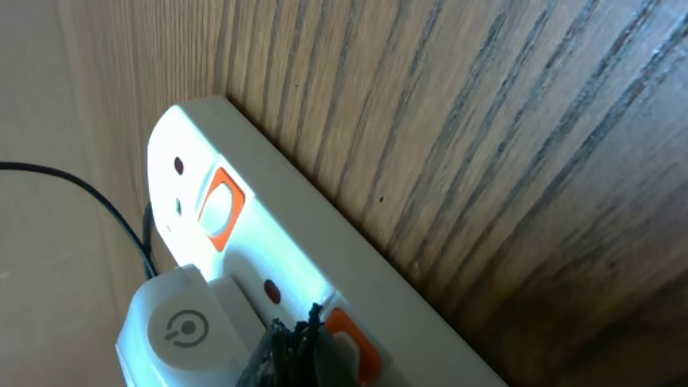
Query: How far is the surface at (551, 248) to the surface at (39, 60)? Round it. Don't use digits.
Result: Forty-one centimetres.
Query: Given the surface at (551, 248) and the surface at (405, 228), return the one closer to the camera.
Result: The surface at (551, 248).
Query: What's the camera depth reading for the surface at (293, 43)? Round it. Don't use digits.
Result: Eleven centimetres.
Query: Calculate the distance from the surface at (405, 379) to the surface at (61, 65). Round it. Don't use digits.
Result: Thirty-nine centimetres.
